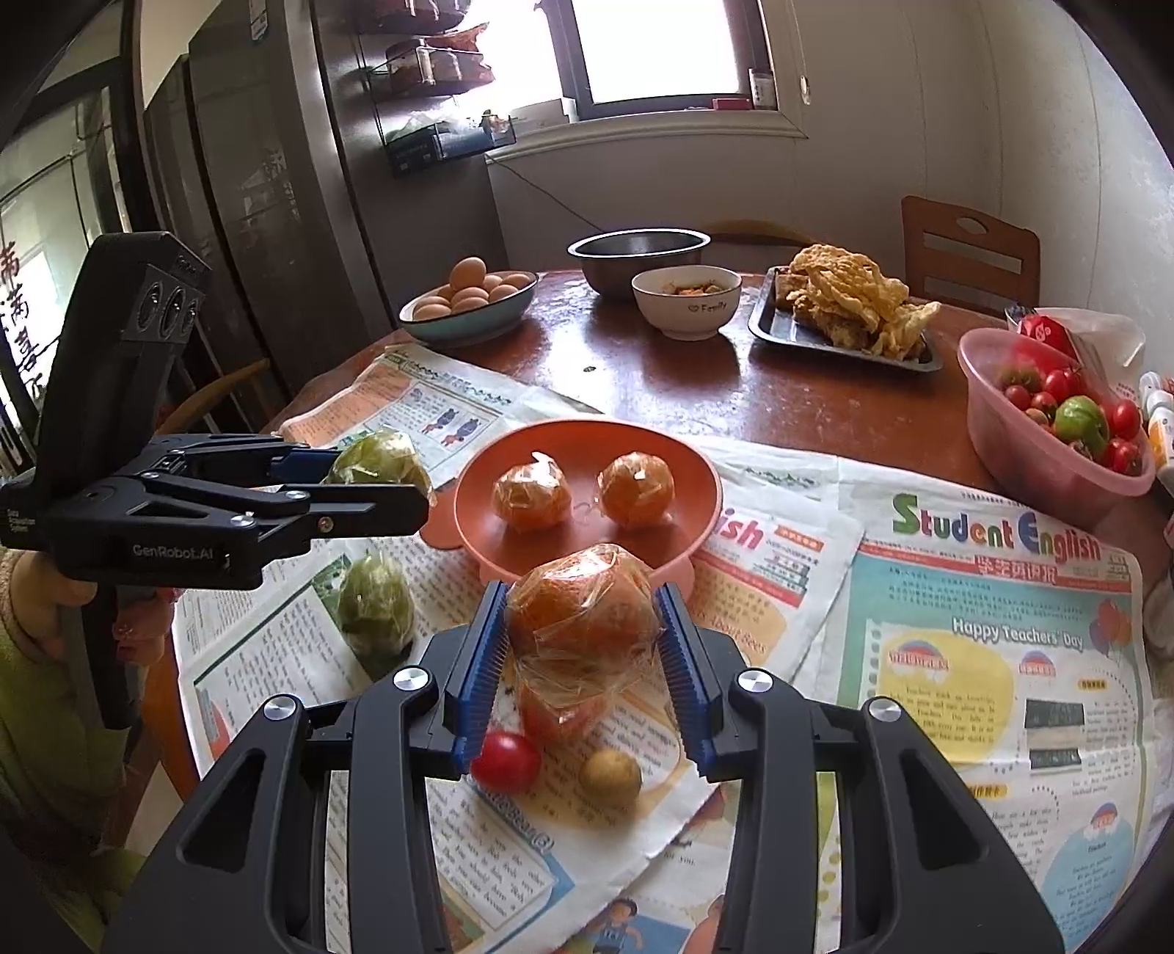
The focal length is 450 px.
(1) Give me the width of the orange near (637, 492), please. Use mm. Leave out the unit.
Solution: 40
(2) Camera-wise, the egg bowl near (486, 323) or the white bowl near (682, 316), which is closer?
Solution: white bowl
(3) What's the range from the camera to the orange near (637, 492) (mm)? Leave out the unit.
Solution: 229
